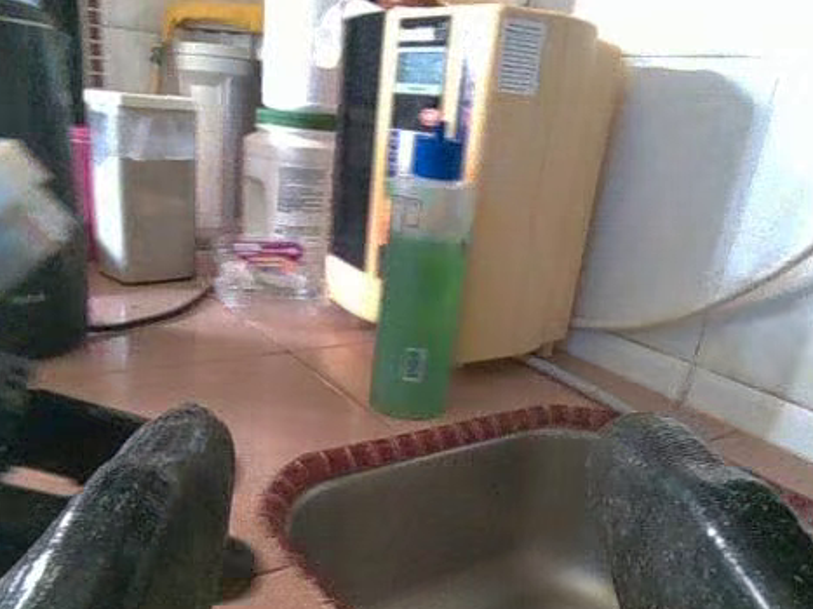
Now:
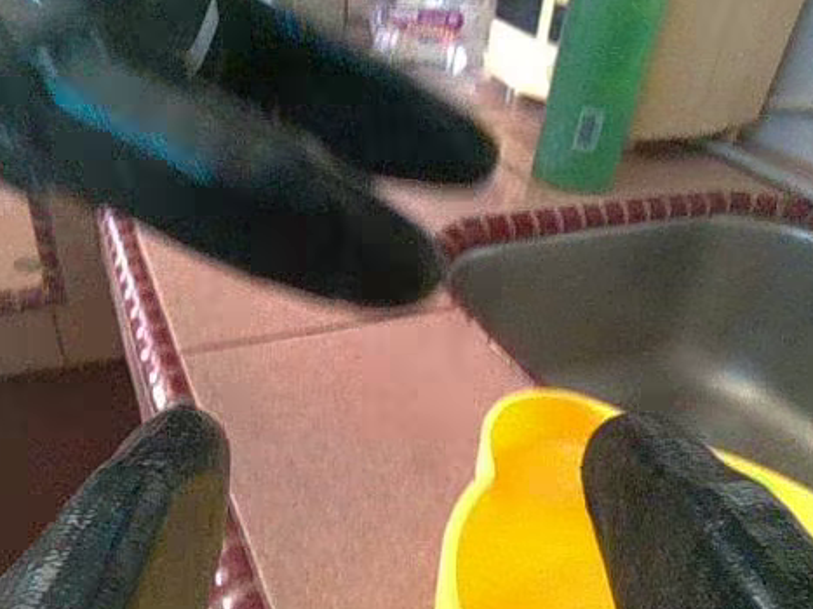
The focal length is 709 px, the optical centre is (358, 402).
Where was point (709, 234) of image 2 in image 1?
[537, 444]
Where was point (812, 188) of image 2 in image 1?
[617, 398]
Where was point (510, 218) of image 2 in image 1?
[349, 450]
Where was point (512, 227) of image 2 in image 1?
[351, 458]
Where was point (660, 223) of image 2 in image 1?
[490, 441]
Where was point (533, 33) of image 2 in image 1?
[362, 268]
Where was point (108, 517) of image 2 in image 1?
on the gripper
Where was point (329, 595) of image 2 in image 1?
out of view
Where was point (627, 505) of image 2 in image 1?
on the gripper
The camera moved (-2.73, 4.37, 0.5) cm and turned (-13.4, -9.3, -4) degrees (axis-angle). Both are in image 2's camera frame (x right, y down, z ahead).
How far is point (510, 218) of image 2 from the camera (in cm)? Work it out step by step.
Same point in image 1: (349, 450)
Lens distortion: small
With the camera's turn undone = (349, 450) rotated by (13.4, 9.3, 4) degrees = (468, 286)
Parallax in y = 286 - 218 = 68 px
Pixels from centre = 286 - 402 = -116 px
Depth = (focal length * move down - pixels from centre * move ahead) / parallax = (709 * 4.37 - (-116) * 0.5) / 68 = (3098.33 - (-58)) / 68 = 3156.33 / 68 = 46.4 cm
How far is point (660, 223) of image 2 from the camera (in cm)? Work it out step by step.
Same point in image 1: (490, 441)
Lens distortion: small
With the camera's turn undone = (490, 441) rotated by (13.4, 9.3, 4) degrees = (620, 285)
Parallax in y = 285 - 223 = 62 px
Pixels from centre = 285 - 402 = -117 px
Depth = (focal length * move down - pixels from centre * move ahead) / parallax = (709 * 4.37 - (-117) * 0.5) / 62 = (3098.33 - (-58.5)) / 62 = 3156.83 / 62 = 50.9 cm
